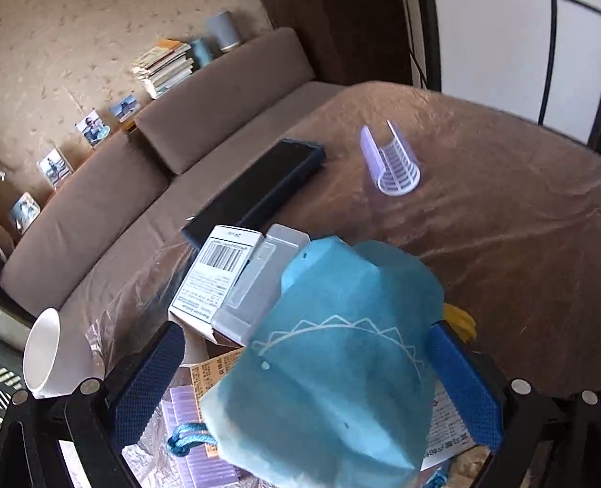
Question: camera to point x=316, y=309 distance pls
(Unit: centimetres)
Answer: 11.7 cm.

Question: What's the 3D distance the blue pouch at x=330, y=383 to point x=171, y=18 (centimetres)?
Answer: 166.9 cm.

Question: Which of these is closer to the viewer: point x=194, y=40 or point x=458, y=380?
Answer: Point x=458, y=380.

